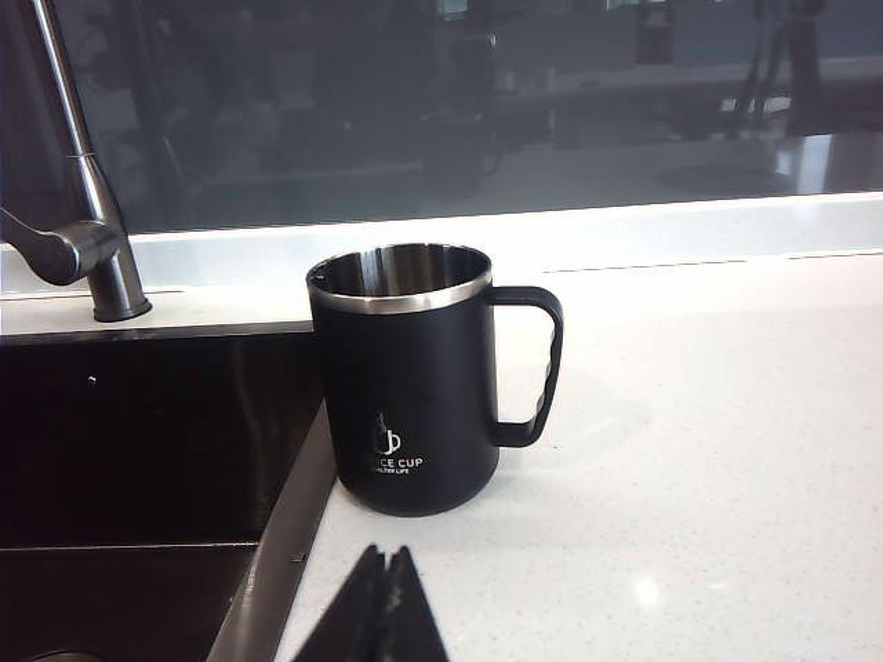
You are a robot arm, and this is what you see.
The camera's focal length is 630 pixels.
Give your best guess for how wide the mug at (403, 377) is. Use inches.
4.2 inches

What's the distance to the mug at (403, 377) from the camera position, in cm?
25.8 centimetres

